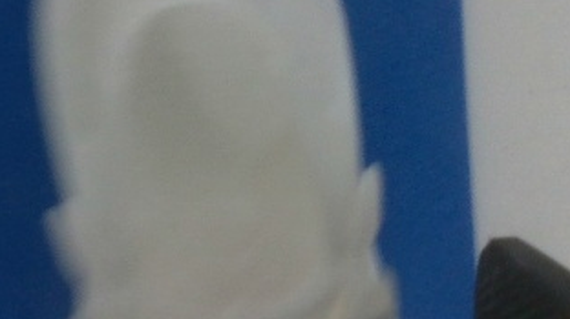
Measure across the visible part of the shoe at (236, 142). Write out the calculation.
Actual size ≈ 5.8 cm
Edge pixels: (55, 166), (359, 126)
Apparent size = √((359 - 55)² + (166 - 126)²) = 307 px
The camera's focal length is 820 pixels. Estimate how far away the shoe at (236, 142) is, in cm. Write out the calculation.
Distance = focal length · actual size / apparent size = 820 · 5.8 / 307 = 15.5 cm
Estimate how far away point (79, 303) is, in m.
0.165
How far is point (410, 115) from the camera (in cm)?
15.3
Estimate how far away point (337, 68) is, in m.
0.151
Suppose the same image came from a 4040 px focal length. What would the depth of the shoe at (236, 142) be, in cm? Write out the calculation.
Distance = focal length · actual size / apparent size = 4040 · 5.8 / 307 = 76.3 cm
